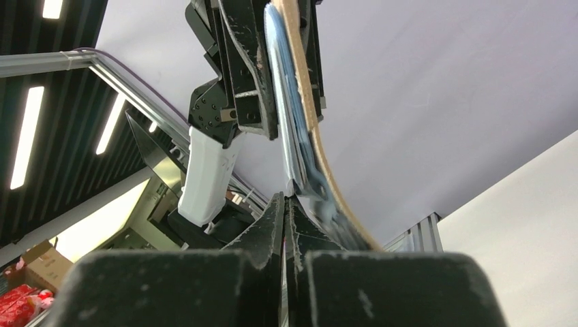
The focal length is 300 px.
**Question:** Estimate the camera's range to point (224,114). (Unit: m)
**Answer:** 0.303

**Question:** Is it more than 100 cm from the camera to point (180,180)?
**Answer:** no

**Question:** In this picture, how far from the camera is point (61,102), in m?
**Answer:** 2.554

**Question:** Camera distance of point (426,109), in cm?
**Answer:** 59.2

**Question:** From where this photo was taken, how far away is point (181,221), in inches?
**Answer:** 18.0

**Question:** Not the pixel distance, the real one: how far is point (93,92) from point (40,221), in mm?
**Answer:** 1953

